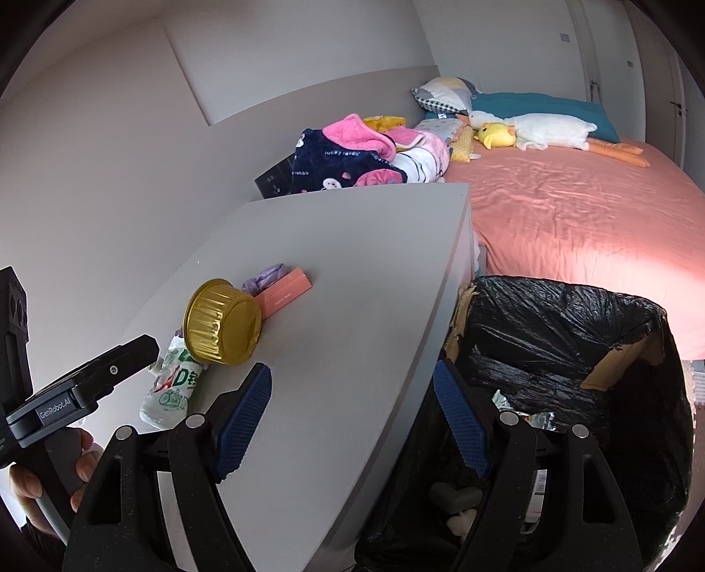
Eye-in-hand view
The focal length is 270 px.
Q: Do you think the surface at (x=238, y=214) or the black-lined bin at pixel (x=573, y=352) is closer to the camera?
A: The black-lined bin at pixel (x=573, y=352)
Q: Looking at this photo, what's the depth of the surface at (x=525, y=403)? A rough figure will do.
A: Roughly 14 inches
Q: the surface at (x=346, y=158) or the surface at (x=458, y=294) nearer to camera
A: The surface at (x=458, y=294)
Q: Looking at this photo, what's the depth of the surface at (x=308, y=71)? A rough figure will do.
A: Roughly 25 inches
